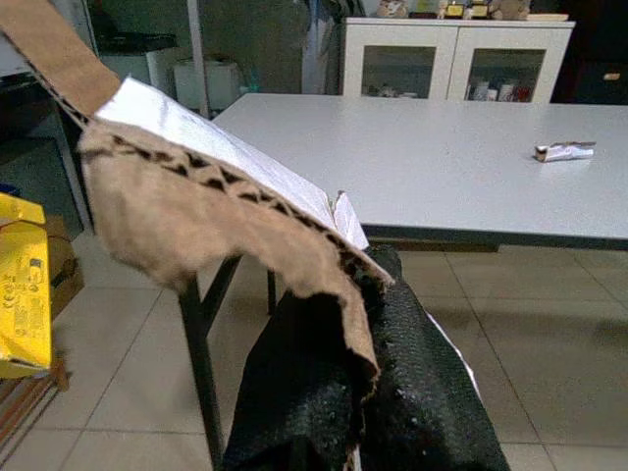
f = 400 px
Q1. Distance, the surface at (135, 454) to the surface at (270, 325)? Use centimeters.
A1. 103.3 centimeters

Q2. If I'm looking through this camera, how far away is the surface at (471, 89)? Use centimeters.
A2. 139.6 centimeters

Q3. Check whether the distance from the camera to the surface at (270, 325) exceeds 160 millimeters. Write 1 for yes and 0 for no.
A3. 0

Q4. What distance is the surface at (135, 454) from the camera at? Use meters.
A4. 0.893 meters

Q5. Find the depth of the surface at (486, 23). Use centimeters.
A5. 122.1 centimeters

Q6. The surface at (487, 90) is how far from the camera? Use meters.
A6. 1.373 meters

